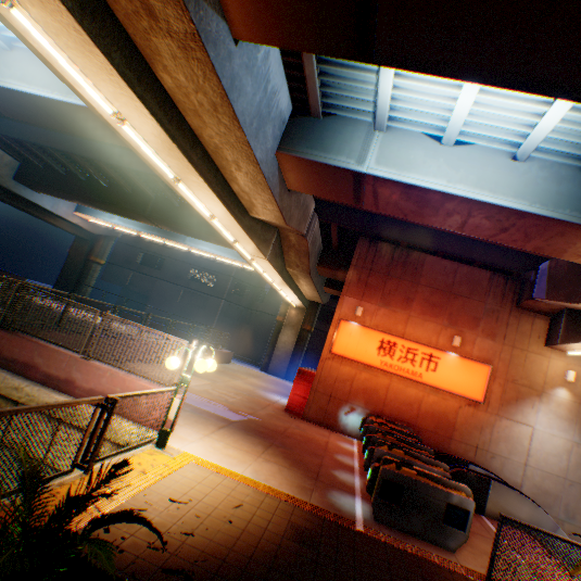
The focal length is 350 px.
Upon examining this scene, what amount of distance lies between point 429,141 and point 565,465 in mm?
13793

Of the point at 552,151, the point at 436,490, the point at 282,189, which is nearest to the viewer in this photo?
the point at 436,490

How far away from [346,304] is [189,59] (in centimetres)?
1179

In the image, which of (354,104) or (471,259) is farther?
(471,259)

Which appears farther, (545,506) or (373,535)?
(545,506)

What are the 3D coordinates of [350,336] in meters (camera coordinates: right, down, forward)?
(2.72, 2.06, 15.46)

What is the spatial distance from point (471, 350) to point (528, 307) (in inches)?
118

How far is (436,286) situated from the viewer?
50.7 ft

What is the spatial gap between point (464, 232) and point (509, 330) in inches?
278

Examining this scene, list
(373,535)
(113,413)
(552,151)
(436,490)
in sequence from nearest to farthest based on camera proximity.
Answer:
(113,413) < (373,535) < (436,490) < (552,151)

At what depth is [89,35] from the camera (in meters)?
5.36

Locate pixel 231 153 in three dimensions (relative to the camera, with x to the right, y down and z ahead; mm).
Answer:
(-1413, -3355, 8683)

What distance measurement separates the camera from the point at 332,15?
5.19 m

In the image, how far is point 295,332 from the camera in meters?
29.6

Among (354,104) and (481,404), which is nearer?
(354,104)

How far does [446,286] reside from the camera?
15359mm

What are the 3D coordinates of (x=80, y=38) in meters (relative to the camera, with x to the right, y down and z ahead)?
(-3.13, -3.78, 5.48)

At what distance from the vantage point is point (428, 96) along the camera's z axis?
784 centimetres

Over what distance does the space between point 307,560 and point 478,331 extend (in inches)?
503

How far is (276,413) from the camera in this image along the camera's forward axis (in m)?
14.6

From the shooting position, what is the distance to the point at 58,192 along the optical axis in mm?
24998

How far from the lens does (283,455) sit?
30.8 feet

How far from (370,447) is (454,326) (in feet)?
26.7
